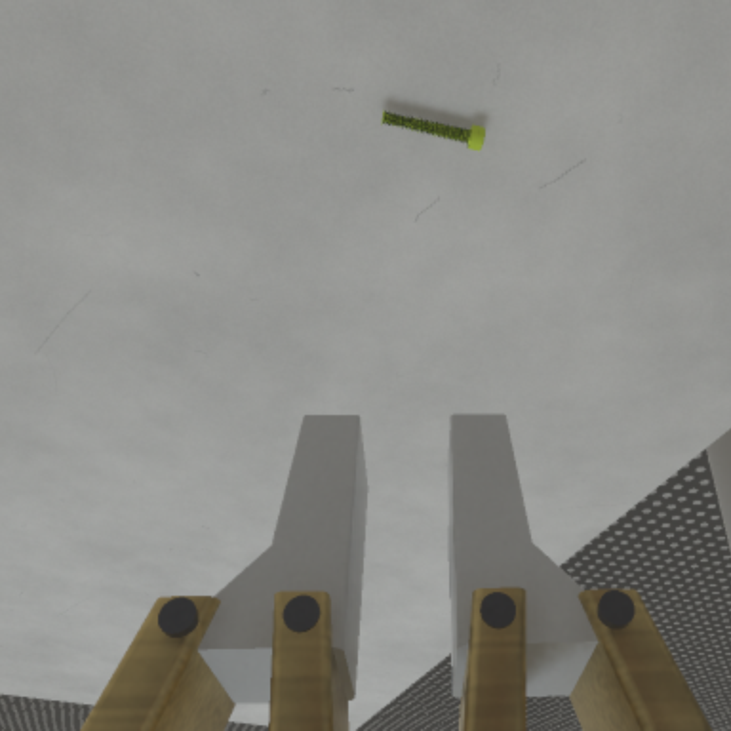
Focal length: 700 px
**Question:** Measure the sideways offset of the bolt from the jaws.
**Answer:** right 7 mm

**Question:** Would a move to the left bring the gripper in line with the spot at pixel [651, 158]?
a) Yes
b) No
**Answer:** b

**Question:** So is the spot at pixel [96, 214] left of the fingers, or right of them?
a) left
b) right
**Answer:** a

**Question:** How far must I push the gripper forward so the fingertips line up with the spot at pixel [96, 214]?
a) 35 mm
b) 110 mm
c) 197 mm
d) 62 mm
**Answer:** b

**Question:** Which way, and how far, should the hand shift sideways to be centered on the spot at pixel [592, 162]?
a) left 49 mm
b) right 49 mm
**Answer:** b

**Question:** Suppose you drive the end effector forward by 200 mm. Would you still come up short of the bolt?
a) No
b) Yes
**Answer:** a

